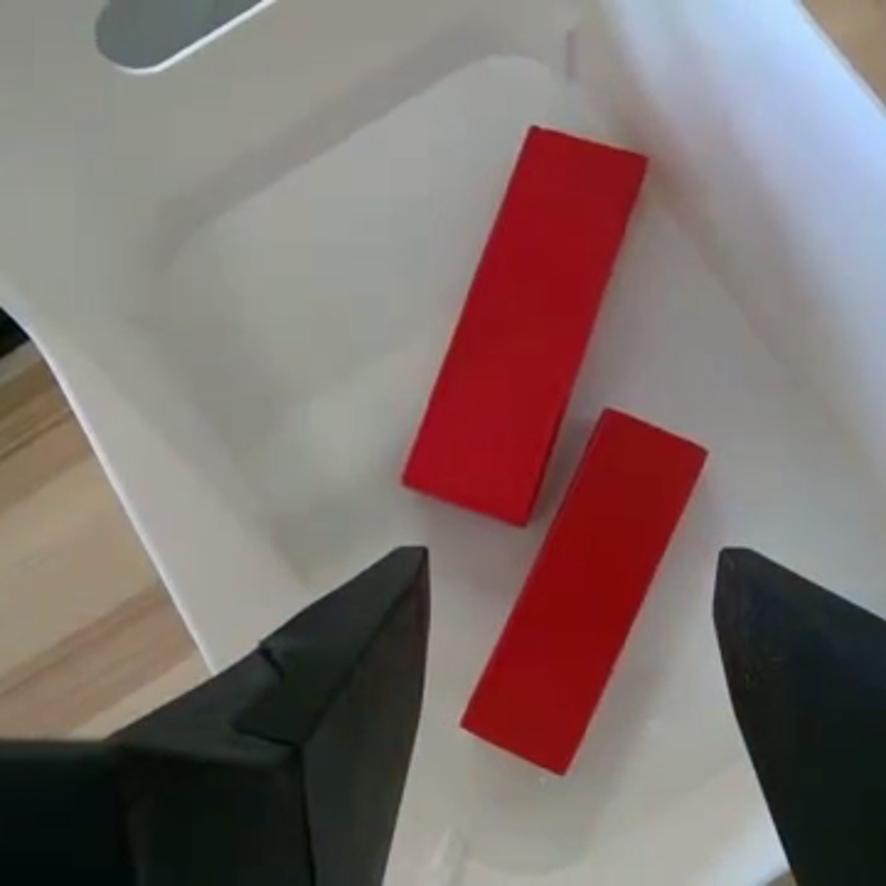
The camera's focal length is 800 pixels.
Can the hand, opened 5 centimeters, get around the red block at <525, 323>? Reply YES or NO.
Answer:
YES
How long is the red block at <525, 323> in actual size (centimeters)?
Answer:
9.1
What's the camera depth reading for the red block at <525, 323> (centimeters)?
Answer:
18.3
